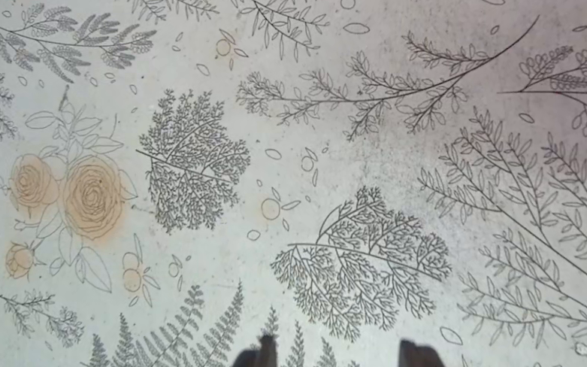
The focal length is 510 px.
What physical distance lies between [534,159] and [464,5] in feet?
0.20

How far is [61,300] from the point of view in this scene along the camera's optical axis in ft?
0.93

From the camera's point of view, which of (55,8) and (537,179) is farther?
(55,8)

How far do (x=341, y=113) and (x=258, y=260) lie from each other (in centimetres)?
7.3

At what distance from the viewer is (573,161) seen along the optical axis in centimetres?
18.2

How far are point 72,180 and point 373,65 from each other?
0.551ft

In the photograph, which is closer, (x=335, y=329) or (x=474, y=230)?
(x=474, y=230)

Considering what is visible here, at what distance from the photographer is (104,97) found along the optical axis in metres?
0.26

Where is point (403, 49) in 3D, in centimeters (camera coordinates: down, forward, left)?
(-5.3, 20.2, -4.6)

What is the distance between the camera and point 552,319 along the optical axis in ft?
0.63

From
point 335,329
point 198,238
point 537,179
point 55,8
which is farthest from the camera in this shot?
point 55,8

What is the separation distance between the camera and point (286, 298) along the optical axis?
0.23 m

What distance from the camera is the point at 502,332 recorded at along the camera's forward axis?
0.20 m

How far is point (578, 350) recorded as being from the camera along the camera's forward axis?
190mm

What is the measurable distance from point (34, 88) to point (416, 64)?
206 mm

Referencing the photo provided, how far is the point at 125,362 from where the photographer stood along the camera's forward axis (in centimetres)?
27.1

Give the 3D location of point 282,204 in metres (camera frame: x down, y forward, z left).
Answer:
(0.007, 0.230, 0.004)

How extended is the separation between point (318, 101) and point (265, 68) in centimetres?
3.0

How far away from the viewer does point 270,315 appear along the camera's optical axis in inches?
9.35

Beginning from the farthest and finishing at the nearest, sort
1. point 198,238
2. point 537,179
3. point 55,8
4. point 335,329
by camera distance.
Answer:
point 55,8 > point 198,238 > point 335,329 > point 537,179

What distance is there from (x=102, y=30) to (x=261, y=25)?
9.1cm

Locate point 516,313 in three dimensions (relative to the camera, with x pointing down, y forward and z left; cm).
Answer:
(4.4, 19.7, -8.6)

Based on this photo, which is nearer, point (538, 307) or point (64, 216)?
point (538, 307)
